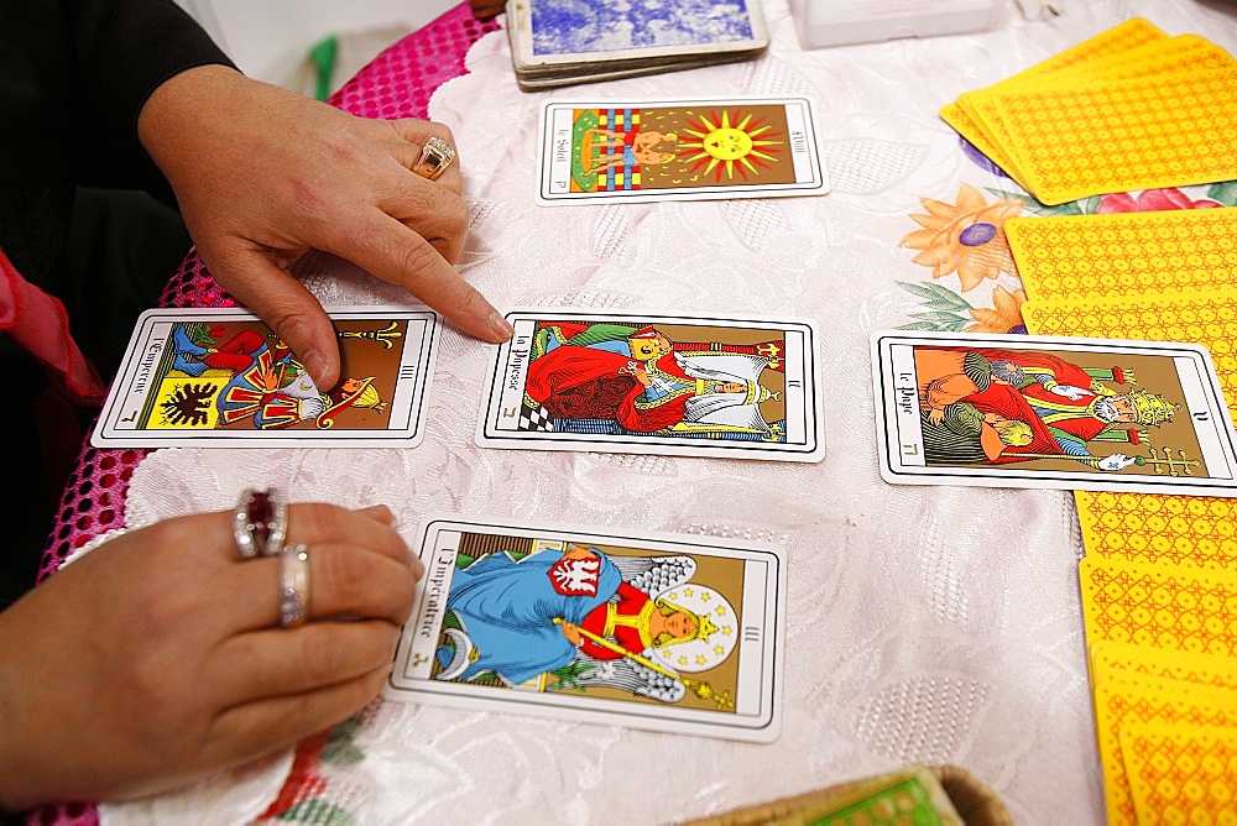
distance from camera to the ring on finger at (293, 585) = 33.8 cm.
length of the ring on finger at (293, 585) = 2.2 cm.
